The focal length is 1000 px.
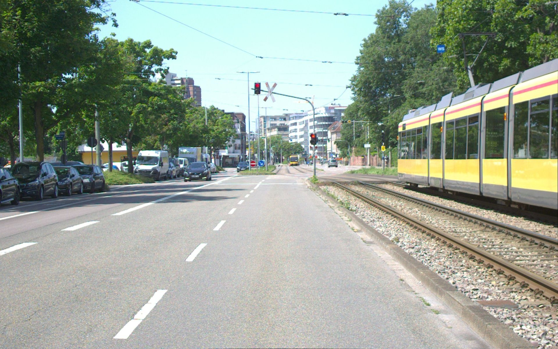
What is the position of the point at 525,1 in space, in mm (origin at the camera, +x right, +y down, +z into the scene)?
(14793, -9981, 59249)

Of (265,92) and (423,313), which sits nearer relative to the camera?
(423,313)

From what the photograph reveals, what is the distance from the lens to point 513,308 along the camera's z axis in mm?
9591

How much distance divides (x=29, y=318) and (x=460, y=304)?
4.13 m

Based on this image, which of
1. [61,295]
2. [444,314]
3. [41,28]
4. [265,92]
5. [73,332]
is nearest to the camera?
[73,332]

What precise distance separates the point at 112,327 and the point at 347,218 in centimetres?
1559

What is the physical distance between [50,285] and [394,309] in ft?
13.7

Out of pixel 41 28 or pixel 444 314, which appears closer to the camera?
pixel 444 314

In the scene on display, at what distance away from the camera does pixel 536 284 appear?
11455 mm

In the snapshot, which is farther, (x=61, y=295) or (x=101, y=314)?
(x=61, y=295)

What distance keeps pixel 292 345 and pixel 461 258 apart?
23.3 ft

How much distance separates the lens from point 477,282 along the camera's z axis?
1175cm

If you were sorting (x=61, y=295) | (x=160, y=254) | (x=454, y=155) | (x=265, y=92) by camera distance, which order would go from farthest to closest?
(x=265, y=92) > (x=454, y=155) > (x=160, y=254) > (x=61, y=295)

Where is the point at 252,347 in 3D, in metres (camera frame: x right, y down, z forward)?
(-0.19, 1.39, 7.89)

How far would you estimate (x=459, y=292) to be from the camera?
1031 centimetres

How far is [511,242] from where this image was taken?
1760cm

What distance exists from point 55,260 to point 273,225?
7.54 meters

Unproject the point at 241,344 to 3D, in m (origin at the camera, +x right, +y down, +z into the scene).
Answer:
(-0.29, 1.40, 8.08)

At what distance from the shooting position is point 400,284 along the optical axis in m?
11.7

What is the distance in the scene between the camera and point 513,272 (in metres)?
12.6

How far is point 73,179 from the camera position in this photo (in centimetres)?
4673

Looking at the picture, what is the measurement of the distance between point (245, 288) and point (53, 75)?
3627cm

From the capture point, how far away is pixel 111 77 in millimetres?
54946
